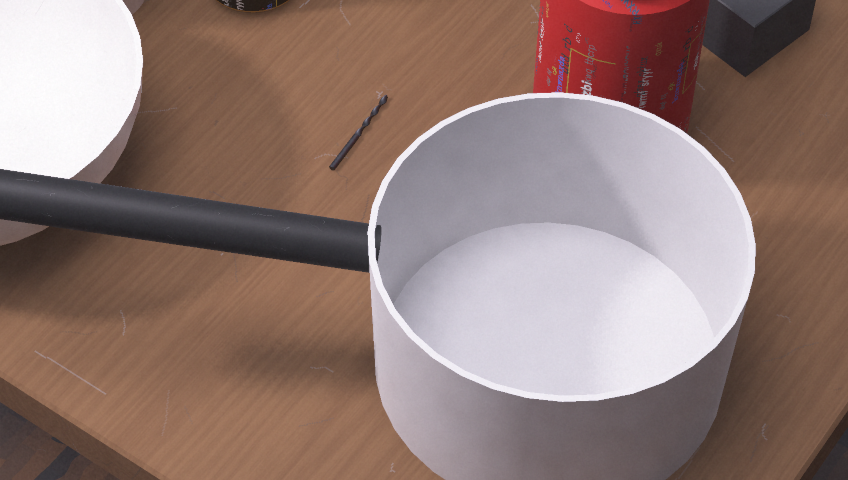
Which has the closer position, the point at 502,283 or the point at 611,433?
the point at 611,433

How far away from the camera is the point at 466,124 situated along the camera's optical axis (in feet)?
3.31

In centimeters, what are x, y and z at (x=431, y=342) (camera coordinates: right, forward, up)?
(0.4, 103.8, -4.8)

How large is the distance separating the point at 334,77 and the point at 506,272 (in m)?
0.15

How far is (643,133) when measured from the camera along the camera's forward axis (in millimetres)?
1013

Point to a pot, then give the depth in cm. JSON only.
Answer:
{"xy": [509, 282], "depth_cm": 105.9}

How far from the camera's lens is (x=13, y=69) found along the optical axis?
1127 mm

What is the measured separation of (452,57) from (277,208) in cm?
13.4

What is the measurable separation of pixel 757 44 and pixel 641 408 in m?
0.28

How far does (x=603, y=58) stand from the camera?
1028mm

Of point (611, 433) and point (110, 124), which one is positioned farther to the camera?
point (110, 124)

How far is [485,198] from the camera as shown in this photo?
1.06 m

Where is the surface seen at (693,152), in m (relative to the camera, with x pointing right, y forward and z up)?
(0.122, 0.997, 0.040)

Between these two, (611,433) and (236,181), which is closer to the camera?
(611,433)

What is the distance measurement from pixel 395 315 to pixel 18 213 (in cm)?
16.8

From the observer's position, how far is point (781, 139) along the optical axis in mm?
1121

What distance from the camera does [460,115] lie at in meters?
1.00

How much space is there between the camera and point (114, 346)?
1039mm
